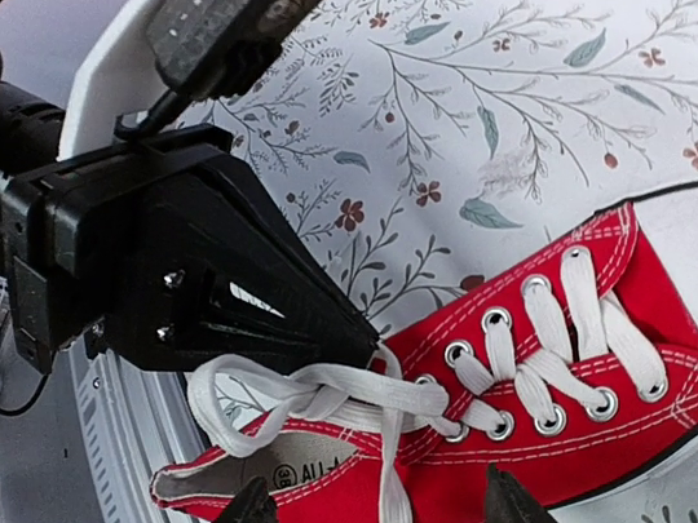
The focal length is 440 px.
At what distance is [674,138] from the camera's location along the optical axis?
6.03 inches

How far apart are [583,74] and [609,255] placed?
0.124 m

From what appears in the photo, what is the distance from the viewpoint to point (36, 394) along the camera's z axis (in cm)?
40.0

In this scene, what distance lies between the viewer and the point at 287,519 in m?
0.139

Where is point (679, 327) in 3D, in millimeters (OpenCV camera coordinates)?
(94, 19, 101)

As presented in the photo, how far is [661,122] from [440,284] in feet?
0.427

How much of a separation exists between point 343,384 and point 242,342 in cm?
3.7

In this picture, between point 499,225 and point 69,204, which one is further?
point 499,225

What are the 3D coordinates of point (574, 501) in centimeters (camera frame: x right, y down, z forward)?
(6.9, 7.5, 11.0)

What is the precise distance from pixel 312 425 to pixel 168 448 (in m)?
0.169

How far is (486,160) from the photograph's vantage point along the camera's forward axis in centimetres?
20.4

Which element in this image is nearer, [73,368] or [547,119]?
[547,119]

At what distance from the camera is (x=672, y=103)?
0.515ft

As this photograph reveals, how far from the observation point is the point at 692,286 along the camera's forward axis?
0.329 ft

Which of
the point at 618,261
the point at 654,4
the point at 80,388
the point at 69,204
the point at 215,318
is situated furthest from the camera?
the point at 80,388

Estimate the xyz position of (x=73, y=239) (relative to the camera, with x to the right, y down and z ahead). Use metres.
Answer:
(-0.065, -0.005, 0.090)

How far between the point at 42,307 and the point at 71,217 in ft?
0.099

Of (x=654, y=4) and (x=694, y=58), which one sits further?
(x=654, y=4)

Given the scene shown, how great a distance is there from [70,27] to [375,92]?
1.375ft

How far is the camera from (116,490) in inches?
10.86

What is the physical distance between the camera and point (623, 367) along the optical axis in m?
0.105

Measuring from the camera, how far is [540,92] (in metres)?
0.199

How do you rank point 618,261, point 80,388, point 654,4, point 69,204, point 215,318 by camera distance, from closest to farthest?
point 69,204, point 618,261, point 215,318, point 654,4, point 80,388
